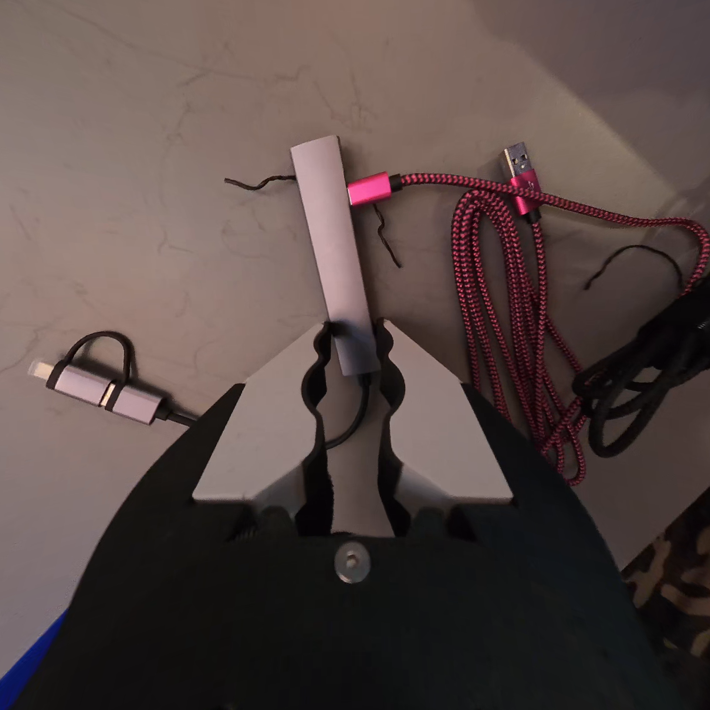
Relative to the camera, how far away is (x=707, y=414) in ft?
0.571

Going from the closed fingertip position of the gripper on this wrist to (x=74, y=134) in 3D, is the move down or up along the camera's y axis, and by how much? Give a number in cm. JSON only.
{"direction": "up", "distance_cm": 8.0}

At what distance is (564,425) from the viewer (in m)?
0.156

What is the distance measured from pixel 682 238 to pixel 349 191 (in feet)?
0.546

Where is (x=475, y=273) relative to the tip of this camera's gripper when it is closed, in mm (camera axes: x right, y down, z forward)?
(59, -25, -5)

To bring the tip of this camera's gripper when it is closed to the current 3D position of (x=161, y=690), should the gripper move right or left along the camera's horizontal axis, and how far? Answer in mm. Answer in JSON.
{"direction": "left", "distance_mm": 24}

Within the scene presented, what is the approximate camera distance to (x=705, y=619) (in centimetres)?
24.7

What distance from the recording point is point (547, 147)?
135 mm

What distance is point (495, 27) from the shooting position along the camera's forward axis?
0.404 feet

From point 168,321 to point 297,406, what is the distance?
0.351 ft

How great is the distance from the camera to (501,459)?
0.231ft

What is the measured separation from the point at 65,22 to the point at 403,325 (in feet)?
0.611

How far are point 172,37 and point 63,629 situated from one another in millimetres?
189

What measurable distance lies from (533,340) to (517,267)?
0.129 feet

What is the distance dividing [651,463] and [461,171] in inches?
8.08

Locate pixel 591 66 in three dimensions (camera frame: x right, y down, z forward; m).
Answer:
(0.101, -0.123, 0.127)

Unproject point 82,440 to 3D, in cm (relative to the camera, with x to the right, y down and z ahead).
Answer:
(-15.2, 4.8, 16.7)

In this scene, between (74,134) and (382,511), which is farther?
(382,511)

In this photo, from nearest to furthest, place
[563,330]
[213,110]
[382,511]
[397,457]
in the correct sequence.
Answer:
[397,457] → [213,110] → [563,330] → [382,511]

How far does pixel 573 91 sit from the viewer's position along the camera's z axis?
13.0 cm

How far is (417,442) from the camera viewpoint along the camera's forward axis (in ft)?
0.245

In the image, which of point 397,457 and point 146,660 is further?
point 397,457

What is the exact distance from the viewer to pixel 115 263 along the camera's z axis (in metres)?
0.143

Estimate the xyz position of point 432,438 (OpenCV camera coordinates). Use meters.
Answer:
(0.020, 0.021, 0.075)

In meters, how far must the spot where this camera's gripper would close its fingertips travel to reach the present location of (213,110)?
0.111

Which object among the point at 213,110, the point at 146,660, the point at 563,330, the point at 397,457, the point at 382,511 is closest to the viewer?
the point at 146,660
